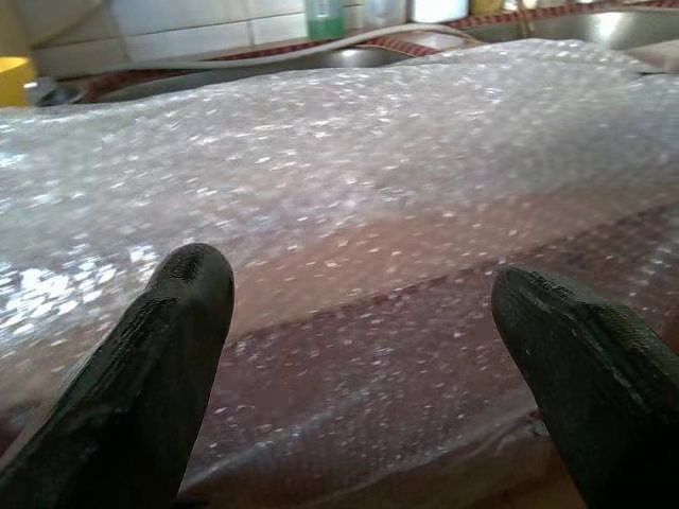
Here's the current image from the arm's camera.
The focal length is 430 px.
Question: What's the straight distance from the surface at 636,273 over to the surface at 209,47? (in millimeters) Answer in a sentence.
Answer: In the real scene, the surface at 636,273 and the surface at 209,47 are separated by 691 millimeters, point to point.

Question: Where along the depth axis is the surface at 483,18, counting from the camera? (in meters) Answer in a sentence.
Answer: The camera is separated from the surface at 483,18 by 0.762 meters.

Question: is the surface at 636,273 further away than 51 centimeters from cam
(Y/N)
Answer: N

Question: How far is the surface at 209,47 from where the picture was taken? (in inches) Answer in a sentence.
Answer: The distance between the lens and the surface at 209,47 is 28.0 inches.

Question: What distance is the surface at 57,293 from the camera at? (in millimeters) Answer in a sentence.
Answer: The surface at 57,293 appears at a camera distance of 178 millimeters.

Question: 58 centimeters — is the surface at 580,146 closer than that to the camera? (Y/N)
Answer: Y

